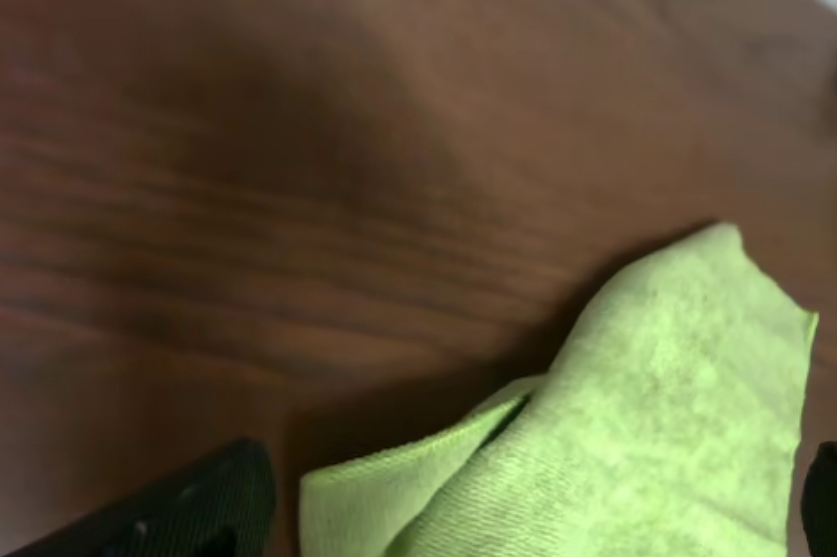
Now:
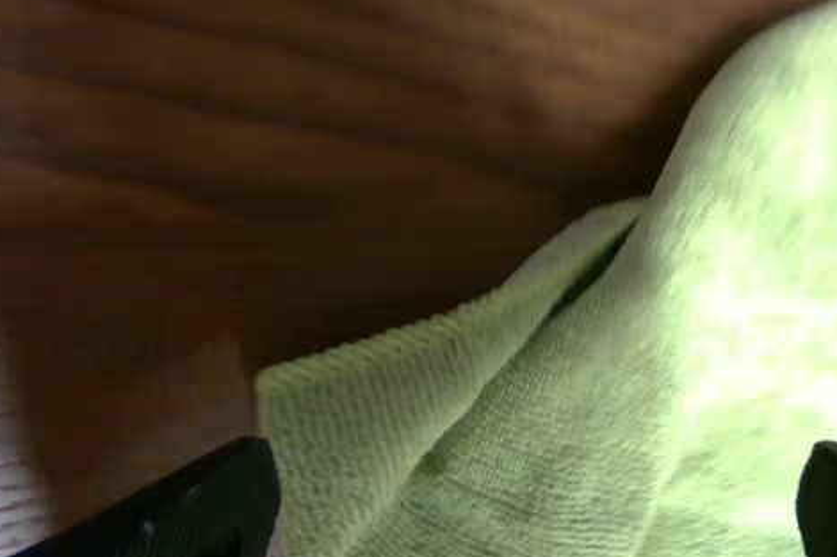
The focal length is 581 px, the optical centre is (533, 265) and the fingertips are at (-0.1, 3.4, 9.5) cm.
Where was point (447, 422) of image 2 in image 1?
[411, 515]
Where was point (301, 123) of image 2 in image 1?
[332, 325]
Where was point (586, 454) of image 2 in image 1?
[501, 543]
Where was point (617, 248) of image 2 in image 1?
[523, 404]
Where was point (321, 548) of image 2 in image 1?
out of view
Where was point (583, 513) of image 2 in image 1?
out of view
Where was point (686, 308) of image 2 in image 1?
[572, 447]
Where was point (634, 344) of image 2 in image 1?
[534, 468]
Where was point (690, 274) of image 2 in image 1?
[572, 424]
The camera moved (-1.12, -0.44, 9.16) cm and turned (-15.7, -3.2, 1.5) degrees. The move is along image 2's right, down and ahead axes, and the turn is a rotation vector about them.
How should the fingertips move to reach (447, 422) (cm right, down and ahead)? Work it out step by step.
In image 1: (411, 515)
Lens distortion: small
Corrected for the turn = (411, 515) rotated by (15.7, 3.2, -1.5) degrees = (456, 343)
Disparity in y = 343 - 422 = -79 px
Pixels from centre = 343 - 265 = 78 px
Depth = (focal length * move down - pixels from centre * move ahead) / disparity = (581 * (-0.44) - 78 * 9.16) / (-79) = (-255.64 - 714.48) / (-79) = -970.12 / (-79) = 12.3 cm
Right of the camera = (x - centre x) * depth / focal length = (447 - 533) * 12.3 / 581 = -1.8 cm
Down from the camera = (y - centre y) * depth / focal length = (422 - 265) * 12.3 / 581 = 3.3 cm
From the fingertips = (right, down, depth) - fingertips = (-1.8, 3.3, 12.3) - (-0.1, 3.4, 9.5) = (-1.7, -0.1, 2.8) cm
Between the fingers? no
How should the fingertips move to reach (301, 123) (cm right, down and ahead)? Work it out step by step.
In image 1: (332, 325)
Lens distortion: small
Corrected for the turn = (332, 325) rotated by (15.7, 3.2, -1.5) degrees = (366, 170)
Disparity in x = 366 - 301 = 65 px
Pixels from centre = 366 - 533 = -167 px
Depth = (focal length * move right - pixels from centre * move ahead) / disparity = (581 * (-1.12) - (-167) * 9.16) / 65 = (-650.72 - (-1529.72)) / 65 = 879 / 65 = 13.5 cm
Right of the camera = (x - centre x) * depth / focal length = (301 - 533) * 13.5 / 581 = -5.4 cm
Down from the camera = (y - centre y) * depth / focal length = (123 - 265) * 13.5 / 581 = -3.3 cm
From the fingertips = (right, down, depth) - fingertips = (-5.4, -3.3, 13.5) - (-0.1, 3.4, 9.5) = (-5.3, -6.7, 4.0) cm
Between the fingers? no
